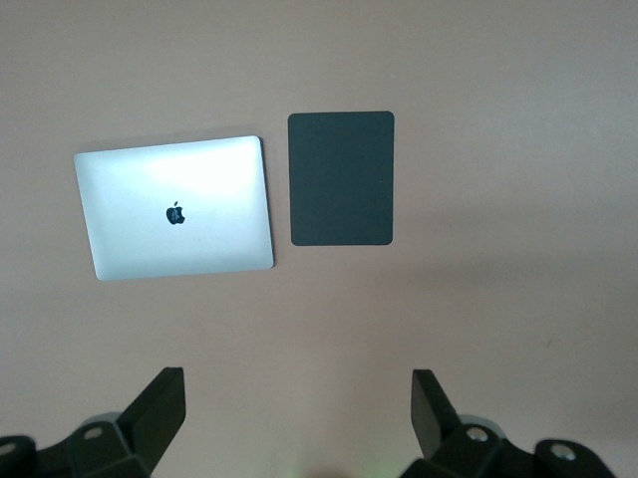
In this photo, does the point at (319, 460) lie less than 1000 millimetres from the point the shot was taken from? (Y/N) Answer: Y.
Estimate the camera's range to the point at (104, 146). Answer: About 619 millimetres.
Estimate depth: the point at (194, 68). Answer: About 594 millimetres.
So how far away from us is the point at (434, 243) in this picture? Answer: About 626 millimetres.
